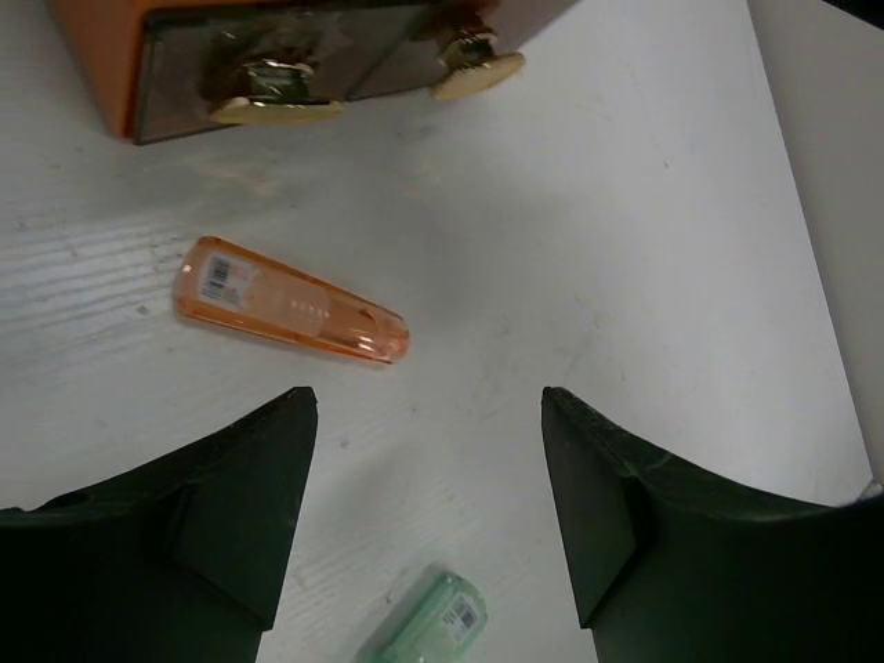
How long is the orange translucent capsule at <228, 286> physically (m)?
Approx. 0.084 m

What's the grasp width for the orange translucent capsule at <228, 286> (m)?
Approx. 0.025 m

The orange translucent capsule at <228, 286> is how far from the camera (m)?
Approx. 0.173 m

